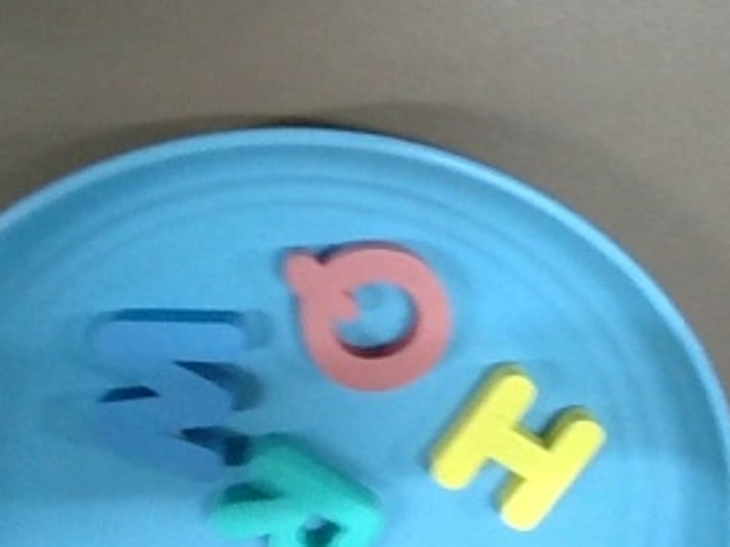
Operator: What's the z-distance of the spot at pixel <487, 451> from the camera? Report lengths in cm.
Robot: Estimated at 23.2 cm.
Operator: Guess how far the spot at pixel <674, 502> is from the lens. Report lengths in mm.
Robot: Approximately 235 mm.
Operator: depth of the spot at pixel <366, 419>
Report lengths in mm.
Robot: Looks like 236 mm.
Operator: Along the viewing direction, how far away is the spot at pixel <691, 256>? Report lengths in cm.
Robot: It's about 23.0 cm away.
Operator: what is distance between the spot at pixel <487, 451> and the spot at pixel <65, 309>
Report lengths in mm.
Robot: I'd say 97 mm.
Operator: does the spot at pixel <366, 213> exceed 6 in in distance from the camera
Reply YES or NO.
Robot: YES
